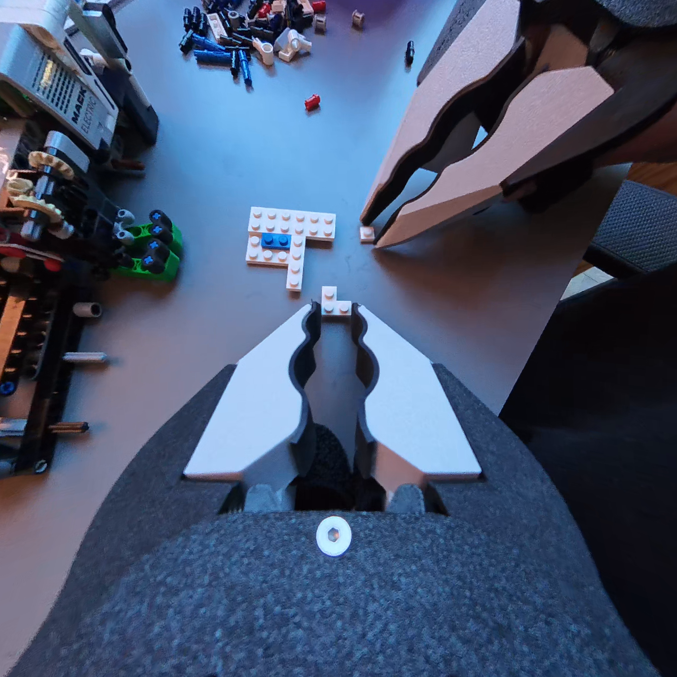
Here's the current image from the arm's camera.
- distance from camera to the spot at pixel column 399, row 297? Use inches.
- Around 6.3 inches.
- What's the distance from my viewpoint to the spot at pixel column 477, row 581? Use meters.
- Around 0.045 meters.
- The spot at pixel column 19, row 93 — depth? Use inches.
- Around 4.5 inches.
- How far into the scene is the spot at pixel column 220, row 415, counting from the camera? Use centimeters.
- Around 7.7 centimeters.
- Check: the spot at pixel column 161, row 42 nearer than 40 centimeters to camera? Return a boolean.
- True
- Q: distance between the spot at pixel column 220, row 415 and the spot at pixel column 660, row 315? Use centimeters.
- Around 21.8 centimeters.
